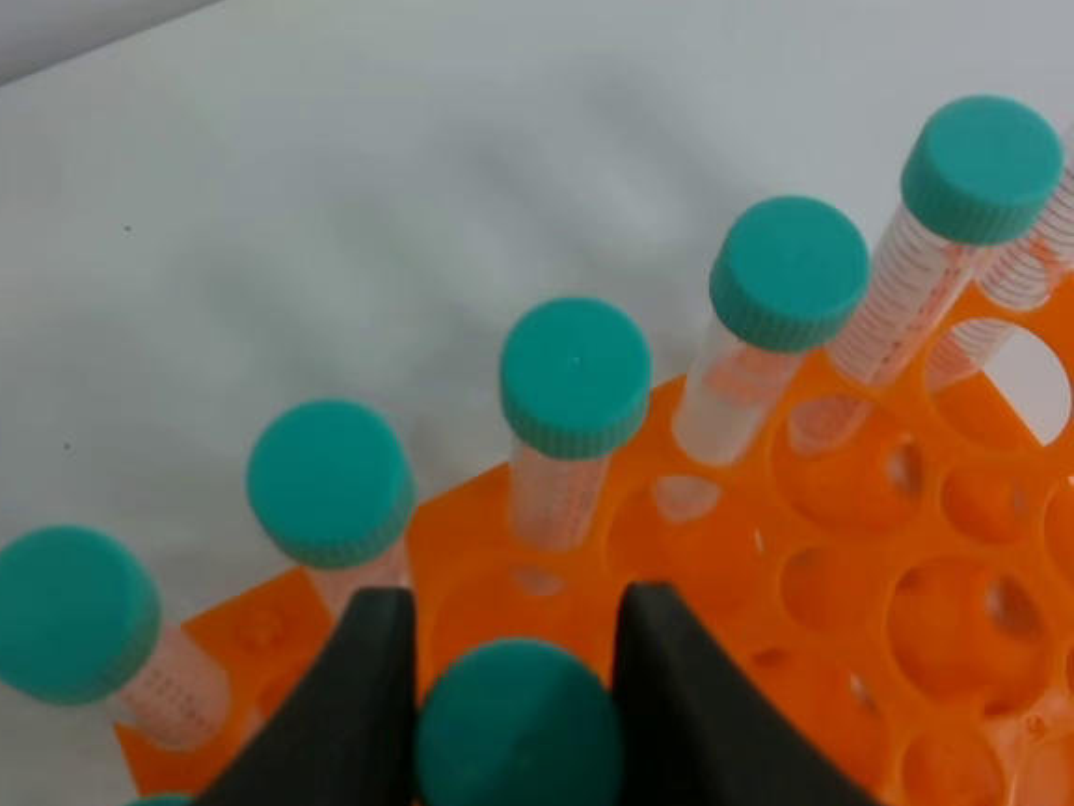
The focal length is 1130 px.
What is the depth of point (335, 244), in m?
0.313
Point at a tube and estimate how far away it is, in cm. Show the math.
Position in the image: (518, 743)
Opposite edges: (416, 736), (620, 736)
Apparent size = 620 - 416 = 204 px
True size ~ 1.9 cm
Depth = focal length * true size / apparent size = 1130 * 1.9 / 204 = 10.5 cm
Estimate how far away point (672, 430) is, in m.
0.228
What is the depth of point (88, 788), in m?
0.245
